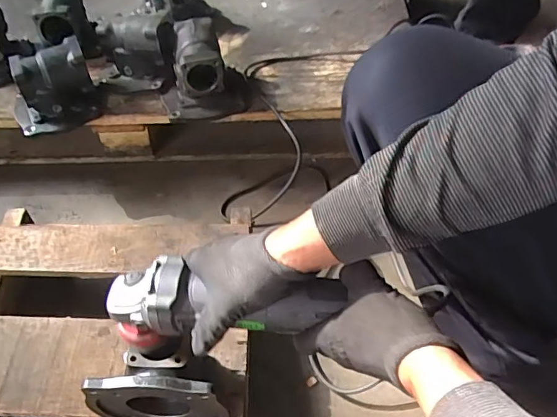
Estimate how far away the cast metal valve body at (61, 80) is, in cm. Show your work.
Opposite edges: (41, 48), (69, 130)
Actual size ≈ 15.3 cm
Size in the image = sqrt((69 - 41)^2 + (130 - 48)^2) = 87 px
Focal length ≈ 500 px
Depth = focal length * actual size / size in the image = 500 * 15.3 / 87 = 87.9 cm
